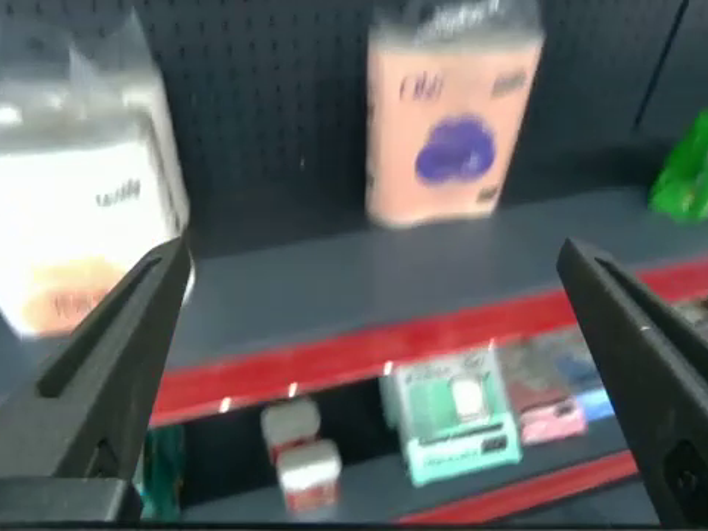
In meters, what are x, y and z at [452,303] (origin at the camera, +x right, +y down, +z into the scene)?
(0.087, 0.034, 0.433)

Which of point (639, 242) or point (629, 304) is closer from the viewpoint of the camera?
point (629, 304)

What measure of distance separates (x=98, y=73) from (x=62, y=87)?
0.184ft

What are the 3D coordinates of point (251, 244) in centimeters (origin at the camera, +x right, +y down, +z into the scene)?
(-10.9, -2.2, 50.3)

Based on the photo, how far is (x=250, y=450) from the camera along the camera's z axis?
2.496 feet

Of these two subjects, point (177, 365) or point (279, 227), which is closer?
point (177, 365)

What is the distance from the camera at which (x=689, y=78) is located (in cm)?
75.4

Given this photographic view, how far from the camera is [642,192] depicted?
0.597 meters

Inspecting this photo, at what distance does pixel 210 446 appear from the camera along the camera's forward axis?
0.763m

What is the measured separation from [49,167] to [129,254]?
3.26 inches

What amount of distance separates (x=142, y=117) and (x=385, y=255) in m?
0.254

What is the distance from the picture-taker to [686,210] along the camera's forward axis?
0.547 metres

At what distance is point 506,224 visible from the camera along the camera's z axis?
21.07 inches

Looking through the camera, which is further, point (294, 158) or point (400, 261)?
point (294, 158)

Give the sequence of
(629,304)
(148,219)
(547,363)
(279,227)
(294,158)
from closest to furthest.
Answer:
(629,304) → (148,219) → (279,227) → (294,158) → (547,363)

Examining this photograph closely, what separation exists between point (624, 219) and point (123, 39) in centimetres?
55.9

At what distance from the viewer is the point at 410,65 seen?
1.426 feet

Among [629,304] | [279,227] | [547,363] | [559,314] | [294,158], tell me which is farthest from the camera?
[547,363]

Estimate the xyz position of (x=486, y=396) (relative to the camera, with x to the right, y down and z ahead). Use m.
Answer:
(0.207, 0.207, 0.758)

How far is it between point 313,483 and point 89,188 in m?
0.493

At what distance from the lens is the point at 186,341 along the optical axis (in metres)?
0.395

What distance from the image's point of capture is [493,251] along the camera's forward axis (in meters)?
0.495

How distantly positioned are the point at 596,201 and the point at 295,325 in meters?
0.397
